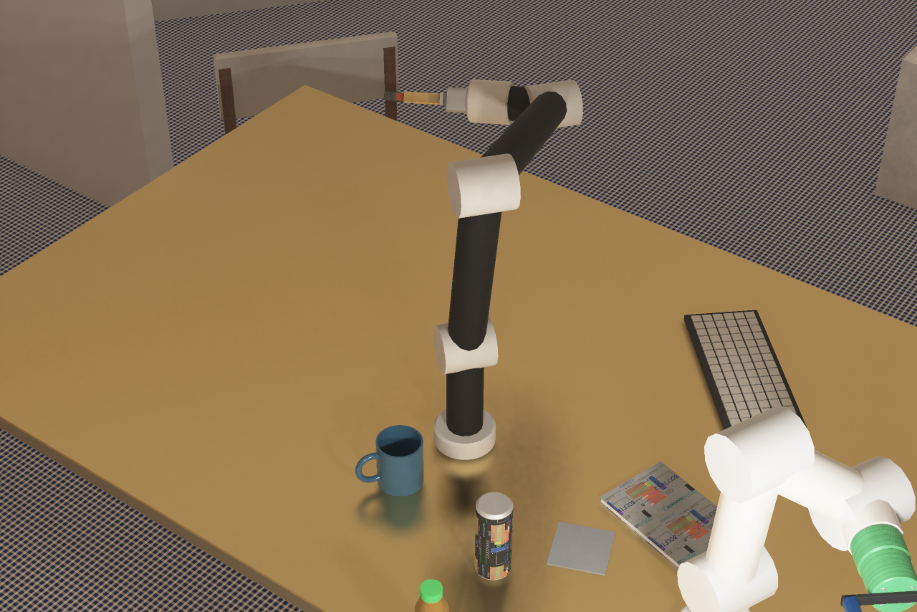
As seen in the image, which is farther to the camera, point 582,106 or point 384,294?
point 384,294

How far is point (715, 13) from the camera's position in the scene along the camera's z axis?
17.651 ft

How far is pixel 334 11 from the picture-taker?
17.667 ft

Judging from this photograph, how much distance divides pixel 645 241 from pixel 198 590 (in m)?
1.255

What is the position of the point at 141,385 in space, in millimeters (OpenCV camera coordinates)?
(-527, 133, 2541)

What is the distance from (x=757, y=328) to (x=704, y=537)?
50.4 cm

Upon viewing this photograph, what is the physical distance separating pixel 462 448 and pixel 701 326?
1.705 feet

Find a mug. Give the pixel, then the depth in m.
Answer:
(396, 461), 2.297 m

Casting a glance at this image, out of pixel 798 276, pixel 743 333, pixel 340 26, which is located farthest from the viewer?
pixel 340 26

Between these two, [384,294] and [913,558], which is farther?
[384,294]

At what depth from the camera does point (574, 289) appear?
2.749m

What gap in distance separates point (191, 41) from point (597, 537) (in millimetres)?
3384

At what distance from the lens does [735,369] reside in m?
2.552

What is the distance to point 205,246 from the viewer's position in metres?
2.846

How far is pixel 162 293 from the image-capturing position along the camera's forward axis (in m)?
2.736

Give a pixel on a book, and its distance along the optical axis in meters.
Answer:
(664,512), 2.303 meters

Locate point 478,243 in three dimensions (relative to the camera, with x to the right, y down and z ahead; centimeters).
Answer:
(2.8, -8.6, 209.0)

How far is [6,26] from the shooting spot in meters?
4.277

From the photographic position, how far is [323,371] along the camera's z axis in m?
2.571
